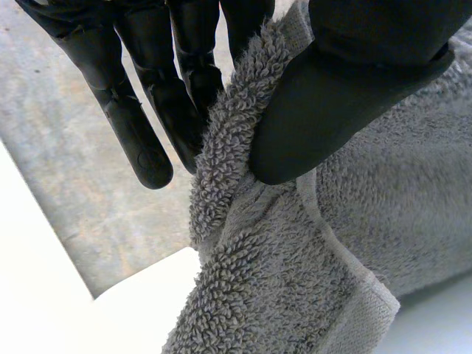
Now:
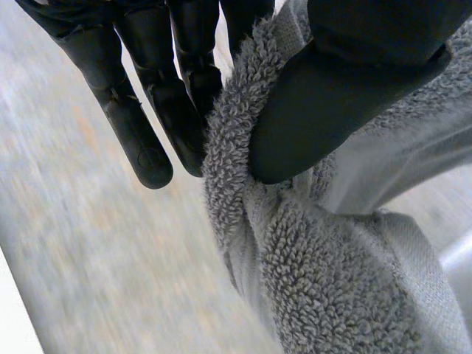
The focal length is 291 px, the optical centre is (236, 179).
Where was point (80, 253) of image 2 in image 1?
[56, 117]
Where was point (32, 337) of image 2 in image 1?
[21, 181]
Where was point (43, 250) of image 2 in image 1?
[21, 111]
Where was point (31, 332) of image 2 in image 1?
[19, 177]
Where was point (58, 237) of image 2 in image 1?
[34, 101]
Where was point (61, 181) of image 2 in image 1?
[31, 46]
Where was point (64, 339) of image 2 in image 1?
[48, 186]
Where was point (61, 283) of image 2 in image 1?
[41, 141]
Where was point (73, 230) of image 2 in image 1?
[48, 95]
